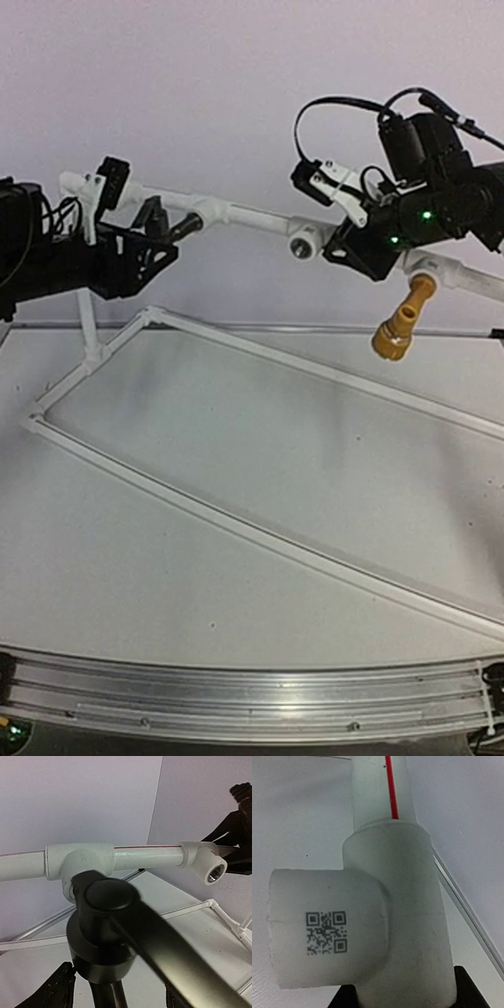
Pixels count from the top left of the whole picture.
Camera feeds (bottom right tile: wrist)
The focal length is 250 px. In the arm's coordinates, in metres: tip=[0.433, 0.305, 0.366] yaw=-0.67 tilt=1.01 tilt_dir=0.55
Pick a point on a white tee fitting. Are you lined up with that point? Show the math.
White tee fitting: at (401, 923)
Spot straight below the gripper: (310, 963)
Gap right in the picture ≈ -0.022 m (measured parallel to the ground, though from here the point appears right of the landing spot)
Gap up in the picture ≈ 0.017 m
Picture right, in the arm's axes = (cos(yaw), sin(yaw)) = (cos(-0.67), sin(-0.67)) = (0.784, -0.621)
Picture up, in the arm's axes = (-sin(yaw), cos(yaw)) = (0.621, 0.784)
Move = gap right * picture right + gap up * picture up = -0.022 * (0.784, -0.621) + 0.017 * (0.621, 0.784) = (-0.007, 0.027) m
New position = tip + move = (0.433, 0.305) + (-0.007, 0.027) = (0.426, 0.332) m
Distance to move = sqrt((-0.007)^2 + 0.027^2) = 0.028 m
Lined up (within 0.02 m)? 0.028 >= 0.02, so no
